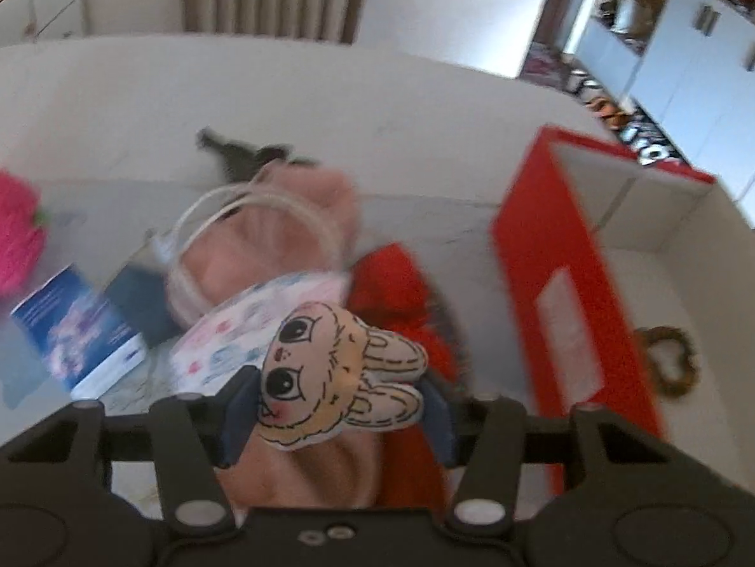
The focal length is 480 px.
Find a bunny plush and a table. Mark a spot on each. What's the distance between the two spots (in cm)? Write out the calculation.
Bunny plush: pixel (337, 383), depth ≈ 13.6 cm
Table: pixel (111, 87), depth ≈ 46.5 cm
Difference across the image ≈ 35.4 cm
Depth difference = 46.5 - 13.6 = 32.9 cm
Straight-line distance = √(difference across the image² + depth difference²) = √(35.4² + 32.9²) = 48.3 cm
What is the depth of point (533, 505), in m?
0.246
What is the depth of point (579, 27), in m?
2.614
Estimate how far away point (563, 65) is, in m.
2.734
